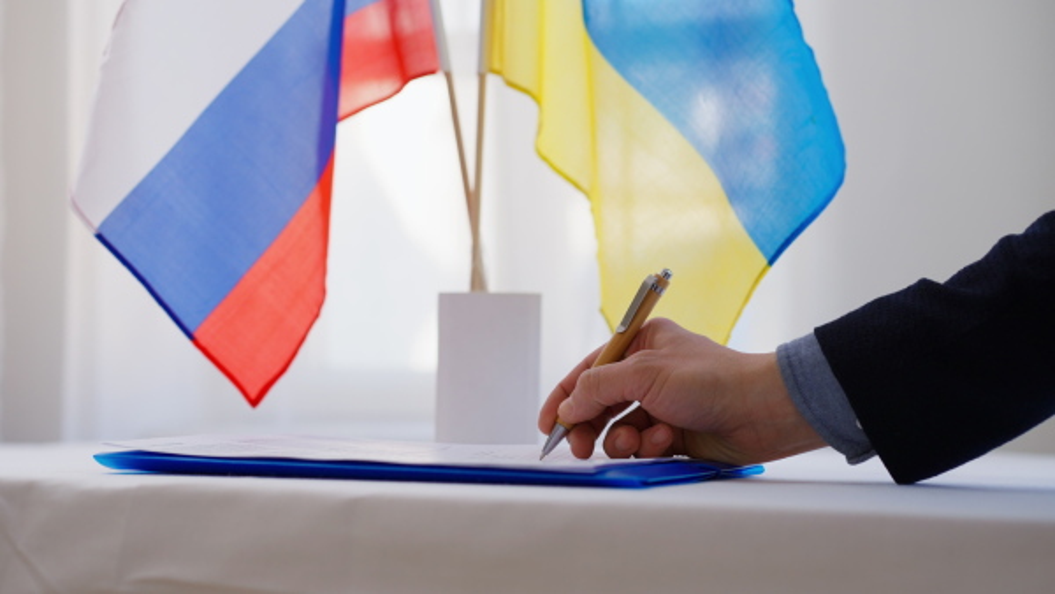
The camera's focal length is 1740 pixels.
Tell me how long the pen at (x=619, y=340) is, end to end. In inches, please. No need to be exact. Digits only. 5
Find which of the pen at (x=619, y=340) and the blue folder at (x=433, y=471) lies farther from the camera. pen
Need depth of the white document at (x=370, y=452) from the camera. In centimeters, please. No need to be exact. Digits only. 97
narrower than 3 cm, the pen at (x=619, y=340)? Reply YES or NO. YES
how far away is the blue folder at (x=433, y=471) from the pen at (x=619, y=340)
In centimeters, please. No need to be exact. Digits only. 20
